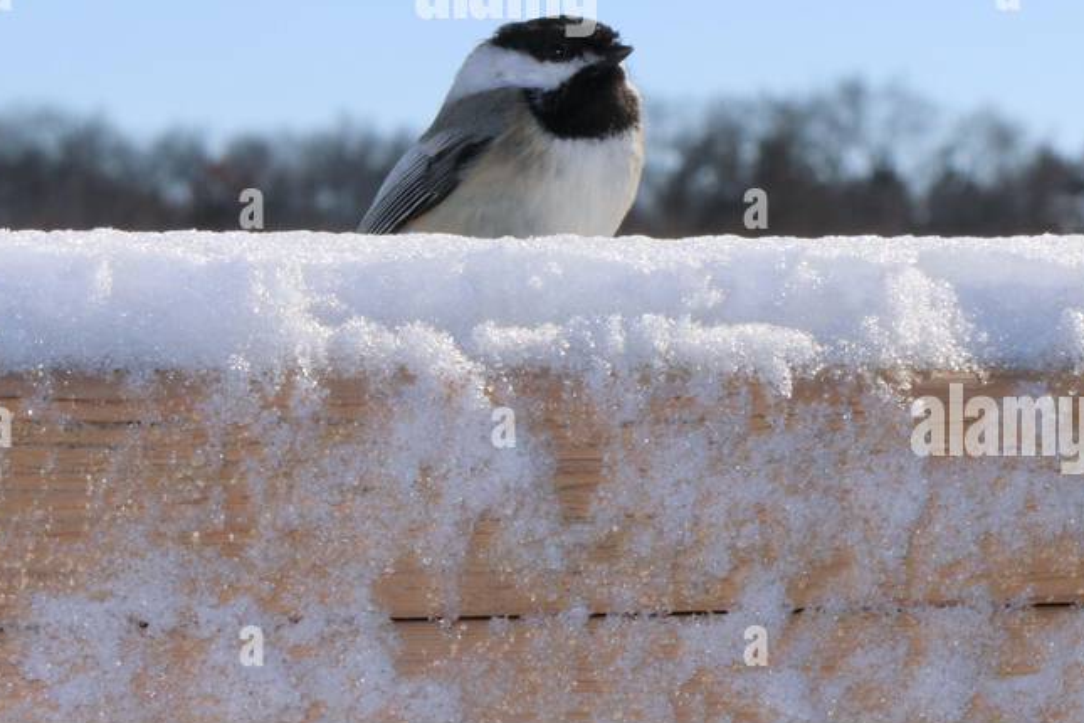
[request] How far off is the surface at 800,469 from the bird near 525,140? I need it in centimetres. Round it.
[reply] They're about 35 centimetres apart.
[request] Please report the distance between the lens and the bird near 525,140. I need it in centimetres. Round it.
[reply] Roughly 70 centimetres.
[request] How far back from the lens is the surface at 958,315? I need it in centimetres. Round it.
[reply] I'd say 35 centimetres.
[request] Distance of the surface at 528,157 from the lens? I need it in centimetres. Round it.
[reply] The camera is 69 centimetres from the surface at 528,157.
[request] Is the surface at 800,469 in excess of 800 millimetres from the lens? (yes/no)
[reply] no
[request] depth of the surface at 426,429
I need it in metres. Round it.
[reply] Close to 0.35 metres.
